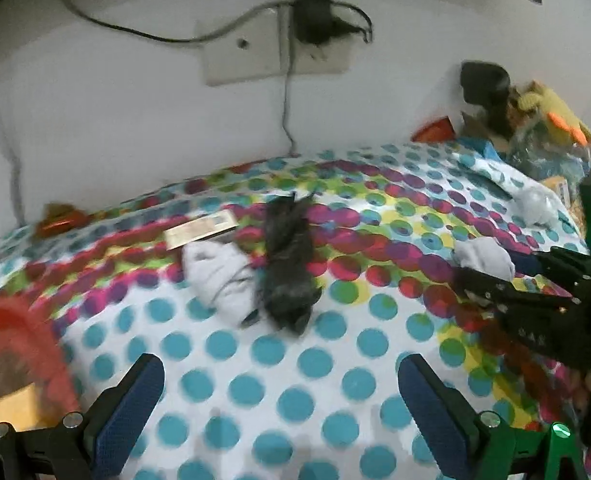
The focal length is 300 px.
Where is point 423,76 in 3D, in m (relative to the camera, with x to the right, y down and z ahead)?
(0.190, -0.246, 0.362)

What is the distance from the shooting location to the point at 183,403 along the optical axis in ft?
0.549

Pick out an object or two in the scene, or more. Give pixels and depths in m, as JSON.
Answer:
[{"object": "loose grey-white sock", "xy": [220, 279], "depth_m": 0.207}]

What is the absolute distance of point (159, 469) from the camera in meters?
0.132

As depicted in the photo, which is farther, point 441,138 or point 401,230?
point 441,138

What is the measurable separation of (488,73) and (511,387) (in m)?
0.412

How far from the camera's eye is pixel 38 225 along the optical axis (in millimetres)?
281

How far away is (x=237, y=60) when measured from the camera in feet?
0.900

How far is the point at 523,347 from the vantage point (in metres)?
0.190

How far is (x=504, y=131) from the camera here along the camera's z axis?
41.9 cm

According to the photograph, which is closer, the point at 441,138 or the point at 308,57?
the point at 308,57

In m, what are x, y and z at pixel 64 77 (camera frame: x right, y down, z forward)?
(-0.235, -0.182, 0.205)

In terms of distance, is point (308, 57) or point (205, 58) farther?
point (308, 57)

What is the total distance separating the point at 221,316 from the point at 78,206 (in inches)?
10.34

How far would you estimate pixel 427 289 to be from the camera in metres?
0.237

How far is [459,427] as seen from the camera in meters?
0.058

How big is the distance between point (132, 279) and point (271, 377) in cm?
15.2

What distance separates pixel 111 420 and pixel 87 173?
0.335m
